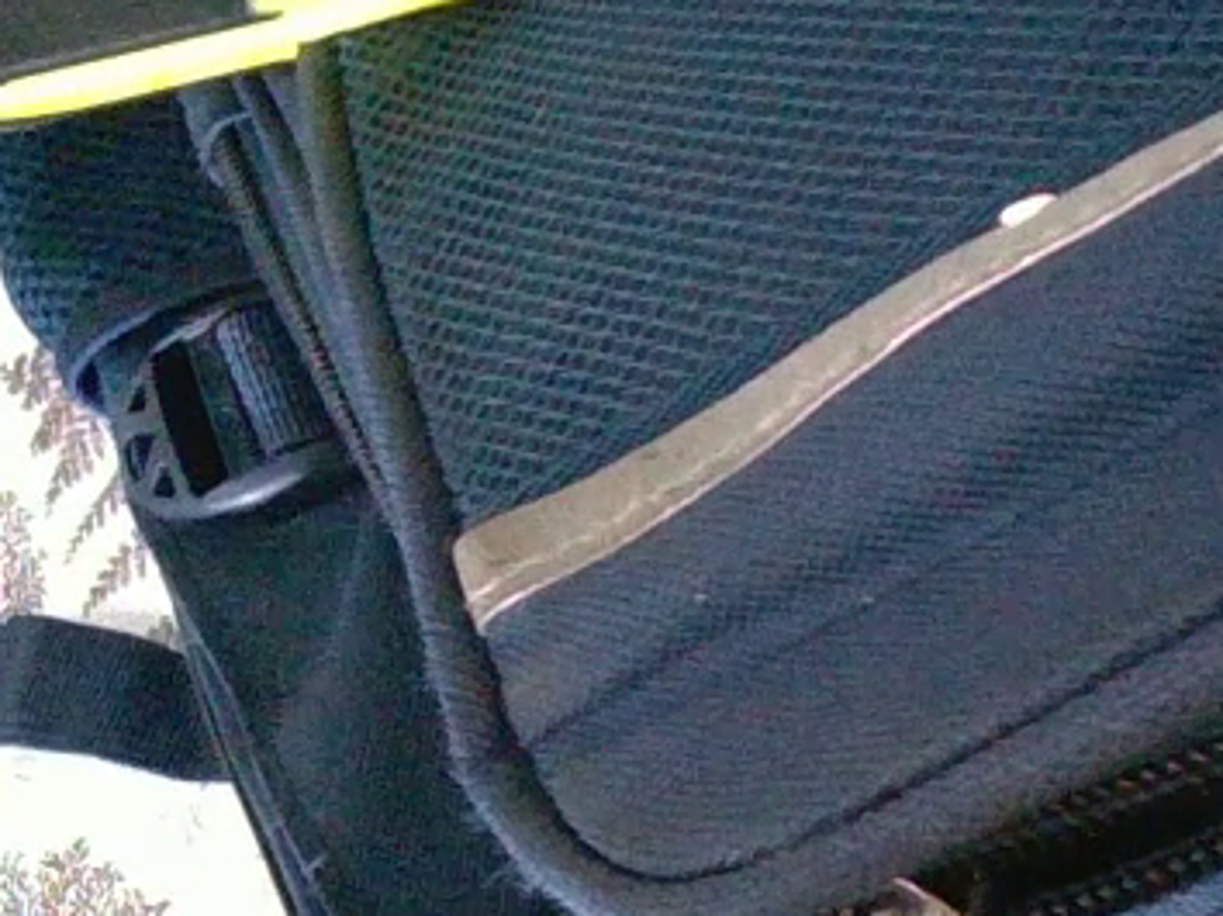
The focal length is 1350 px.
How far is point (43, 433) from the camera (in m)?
0.268
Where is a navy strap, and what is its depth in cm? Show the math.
Location: (29, 682)
Edge pixels: (21, 743), (36, 616)
Size in the image = √((36 - 21)² + (743 - 616)²) = 128 px
True size ≈ 2.4 cm
Distance = focal length · true size / size in the image = 1350 · 2.4 / 128 = 25.3 cm
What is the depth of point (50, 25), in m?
0.121
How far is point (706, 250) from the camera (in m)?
0.128
